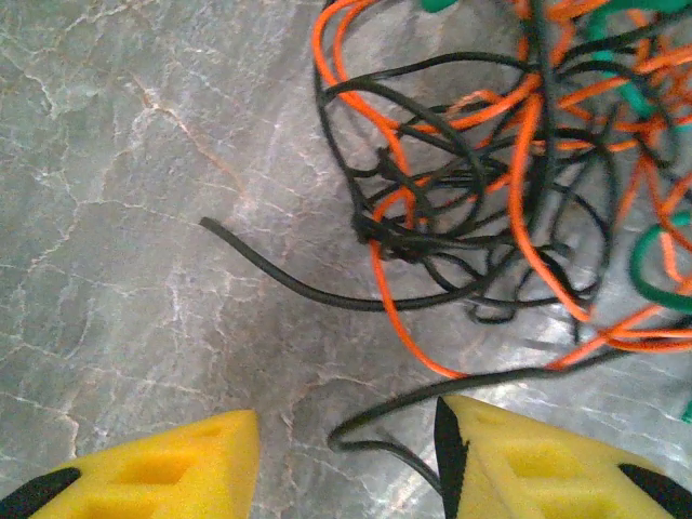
I want the one farther from the camera, pixel (500, 161) or pixel (559, 444).
Pixel (500, 161)
I wonder if pixel (137, 448) is further away from the camera than pixel (238, 181). (Y/N)
N
What's the depth of pixel (542, 333) in this frame?
120 mm
